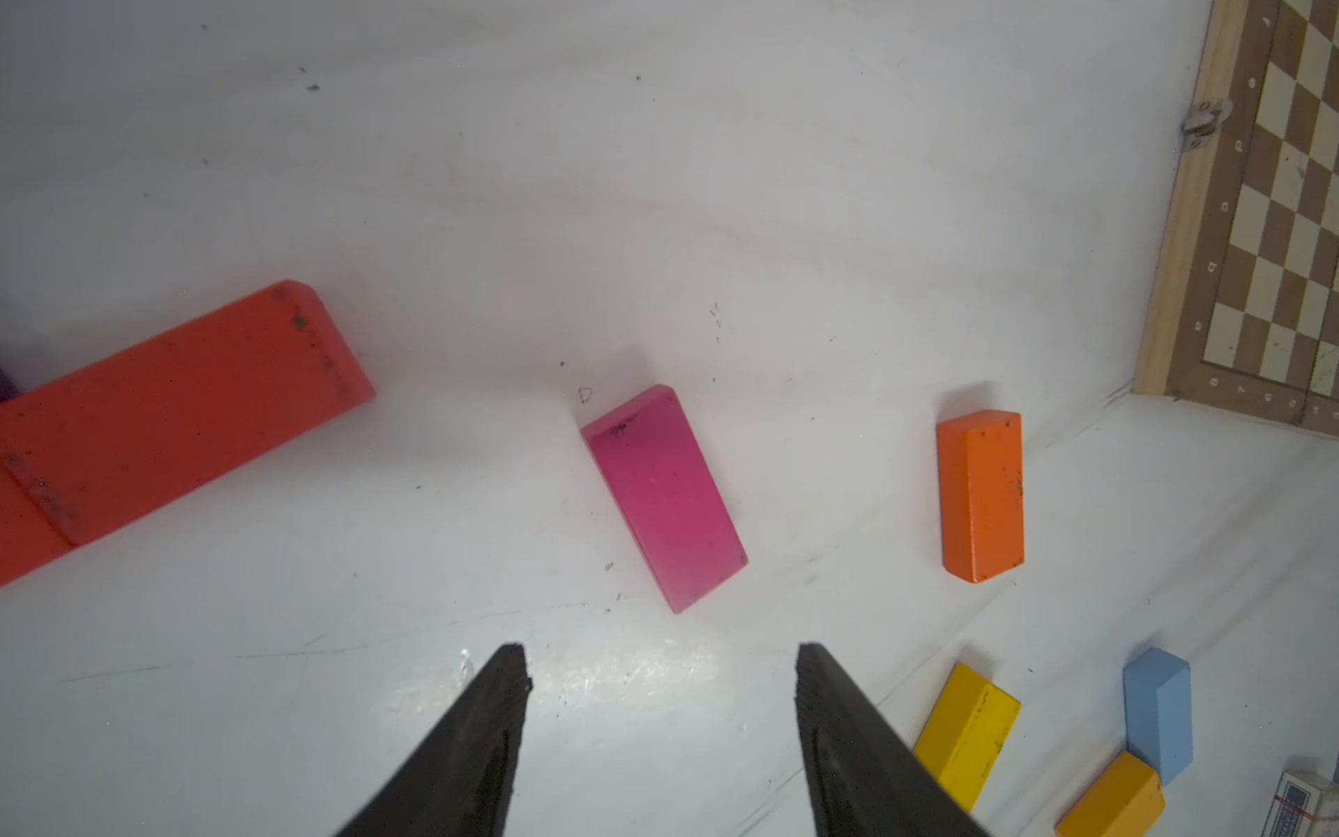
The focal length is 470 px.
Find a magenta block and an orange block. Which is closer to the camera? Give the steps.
Magenta block: at (663, 497), depth ≈ 13.7 cm
Orange block: at (981, 497), depth ≈ 18.2 cm
Depths: 13.7 < 18.2
Closer to the camera: magenta block
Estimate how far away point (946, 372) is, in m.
0.187
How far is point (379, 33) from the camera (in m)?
0.115
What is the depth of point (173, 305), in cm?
10.9
